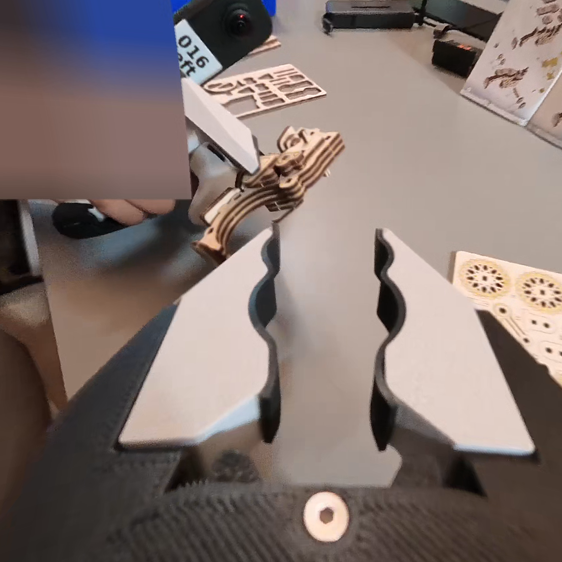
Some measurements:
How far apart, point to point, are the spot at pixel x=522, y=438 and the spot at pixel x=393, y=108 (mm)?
Just about 390 millimetres.
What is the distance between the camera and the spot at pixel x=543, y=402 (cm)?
6.5 centimetres or so.
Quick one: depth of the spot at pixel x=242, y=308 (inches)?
Maybe 3.7 inches.
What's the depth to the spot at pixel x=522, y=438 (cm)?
Roughly 6.0 centimetres.
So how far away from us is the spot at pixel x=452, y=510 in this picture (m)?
Close to 0.049 metres.
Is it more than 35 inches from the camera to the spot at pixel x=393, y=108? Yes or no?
no
